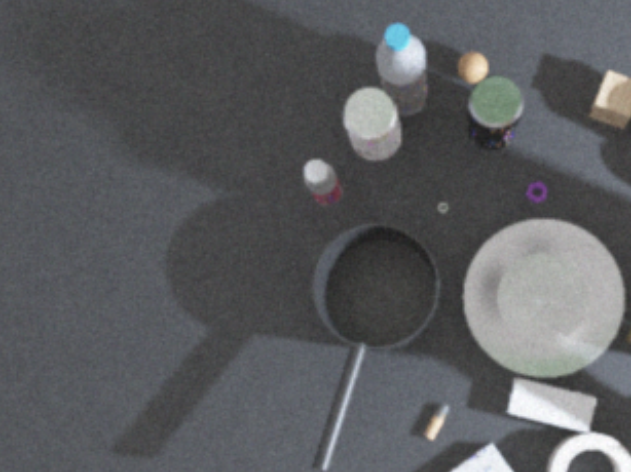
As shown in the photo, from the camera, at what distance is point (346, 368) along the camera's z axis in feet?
3.60

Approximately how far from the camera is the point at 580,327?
1149 mm

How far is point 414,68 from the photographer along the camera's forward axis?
1.11 metres

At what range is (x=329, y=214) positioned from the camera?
1.24 m

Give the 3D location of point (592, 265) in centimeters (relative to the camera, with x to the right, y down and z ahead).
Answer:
(39.4, 4.1, 115.7)

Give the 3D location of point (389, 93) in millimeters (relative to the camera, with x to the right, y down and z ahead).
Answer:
(105, -198, 1187)

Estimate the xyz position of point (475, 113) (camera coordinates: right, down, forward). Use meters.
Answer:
(0.216, -0.164, 1.126)

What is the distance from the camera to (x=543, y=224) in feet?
3.86

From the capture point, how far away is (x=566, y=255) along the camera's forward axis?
1.17m

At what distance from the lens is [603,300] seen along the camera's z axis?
1.15 metres

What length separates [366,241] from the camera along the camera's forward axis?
1.21 meters

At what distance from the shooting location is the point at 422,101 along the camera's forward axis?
4.034 feet
